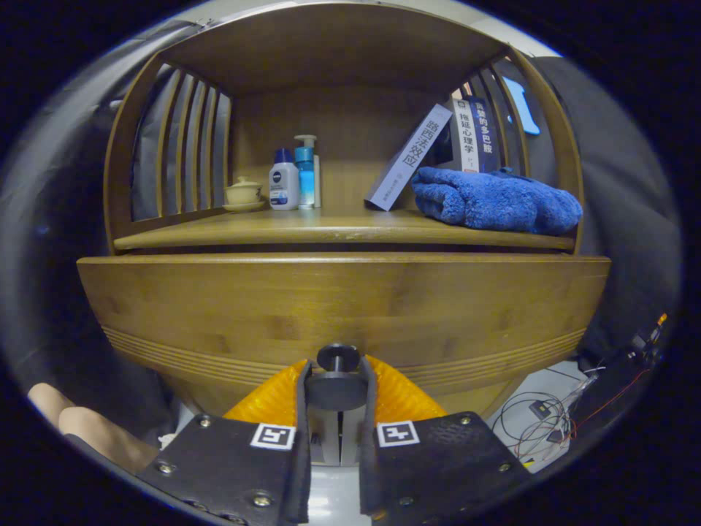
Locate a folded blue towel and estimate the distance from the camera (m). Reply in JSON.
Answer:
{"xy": [493, 201], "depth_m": 0.175}

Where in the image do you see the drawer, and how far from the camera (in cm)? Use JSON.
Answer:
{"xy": [231, 307], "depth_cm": 12.7}

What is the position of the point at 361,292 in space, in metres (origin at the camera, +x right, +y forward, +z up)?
(0.006, 0.127, -0.018)

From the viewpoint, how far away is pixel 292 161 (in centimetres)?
42.0

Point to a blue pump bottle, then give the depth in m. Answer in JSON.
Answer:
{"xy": [304, 172], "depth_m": 0.434}

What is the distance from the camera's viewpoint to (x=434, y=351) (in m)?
0.14

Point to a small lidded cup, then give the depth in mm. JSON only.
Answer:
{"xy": [243, 191], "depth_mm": 422}

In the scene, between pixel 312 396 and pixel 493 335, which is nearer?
pixel 312 396

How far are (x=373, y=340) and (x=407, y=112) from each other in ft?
1.95

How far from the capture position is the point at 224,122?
431 millimetres

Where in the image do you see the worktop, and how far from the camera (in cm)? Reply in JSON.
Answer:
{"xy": [318, 232], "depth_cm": 18.2}

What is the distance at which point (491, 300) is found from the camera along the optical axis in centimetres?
13.3

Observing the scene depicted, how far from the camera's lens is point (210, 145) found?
38.5 centimetres

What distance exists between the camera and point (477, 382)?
0.14 meters

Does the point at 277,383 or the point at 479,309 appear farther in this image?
the point at 479,309

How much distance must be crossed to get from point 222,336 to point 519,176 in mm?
400

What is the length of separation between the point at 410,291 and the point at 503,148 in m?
0.37

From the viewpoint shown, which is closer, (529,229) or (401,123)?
(529,229)

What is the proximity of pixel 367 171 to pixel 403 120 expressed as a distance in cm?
18.4

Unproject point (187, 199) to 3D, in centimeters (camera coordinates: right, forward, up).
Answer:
(-29.5, 34.8, 13.7)

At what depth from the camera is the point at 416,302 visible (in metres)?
0.13

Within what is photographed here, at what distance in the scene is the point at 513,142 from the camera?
0.26 m
